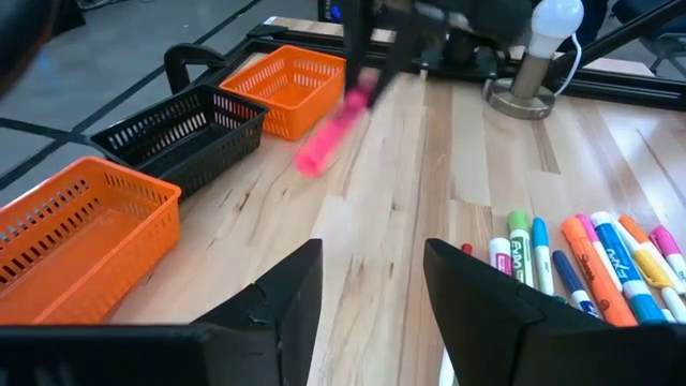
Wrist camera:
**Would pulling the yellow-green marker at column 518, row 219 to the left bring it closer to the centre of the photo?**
yes

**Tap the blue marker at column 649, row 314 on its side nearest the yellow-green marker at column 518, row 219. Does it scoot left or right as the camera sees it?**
right

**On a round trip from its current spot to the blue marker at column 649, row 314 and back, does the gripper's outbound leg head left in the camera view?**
no

